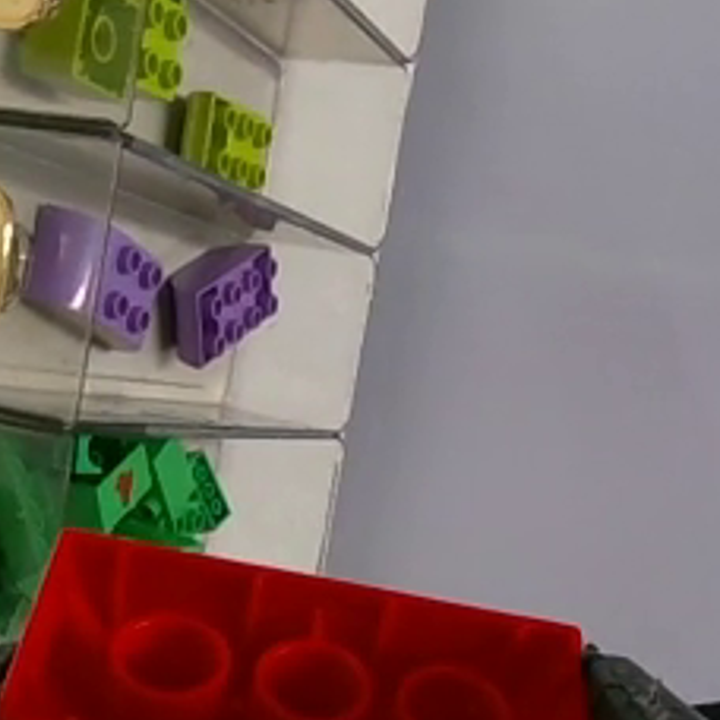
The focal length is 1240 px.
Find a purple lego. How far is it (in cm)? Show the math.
Location: (222, 298)
Edge pixels: (222, 247), (222, 352)
Size in pixels = 352 − 247 = 105 px
Real size ≈ 4.4 cm
Depth = focal length × real size ÷ size in pixels = 1240 × 4.4 ÷ 105 = 52.0 cm
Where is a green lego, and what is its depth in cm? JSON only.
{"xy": [228, 140], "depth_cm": 46.6}
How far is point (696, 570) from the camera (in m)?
0.713
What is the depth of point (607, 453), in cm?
72.7
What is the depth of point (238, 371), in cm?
55.7
